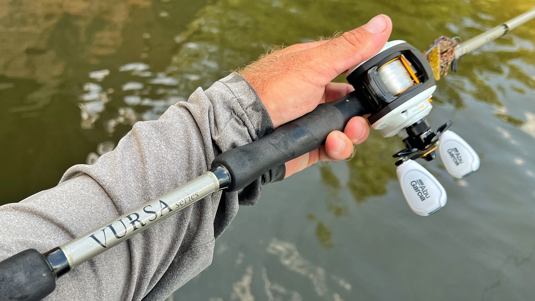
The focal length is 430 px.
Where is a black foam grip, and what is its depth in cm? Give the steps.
Position in the image: (287, 142)
Endpoints: (229, 173), (359, 103)
Size in pixels = √((359 − 229)² + (173 − 103)²) = 148 px
Actual size ≈ 9.5 cm
Distance = focal length × actual size ÷ size in pixels = 430 × 9.5 ÷ 148 = 27.6 cm
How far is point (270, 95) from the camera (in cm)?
30.6
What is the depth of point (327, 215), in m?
0.40
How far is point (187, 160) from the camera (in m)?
0.26
